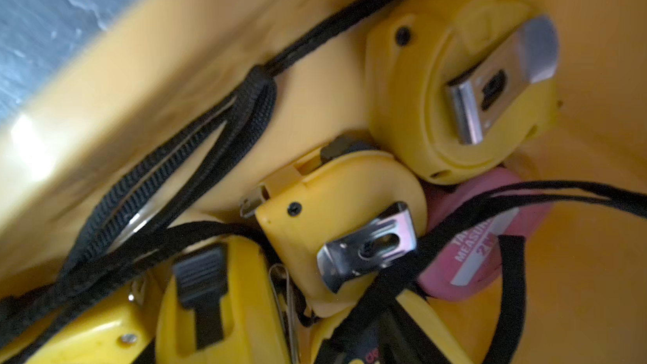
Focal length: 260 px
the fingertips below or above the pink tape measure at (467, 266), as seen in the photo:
below
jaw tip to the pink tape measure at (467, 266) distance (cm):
7.5
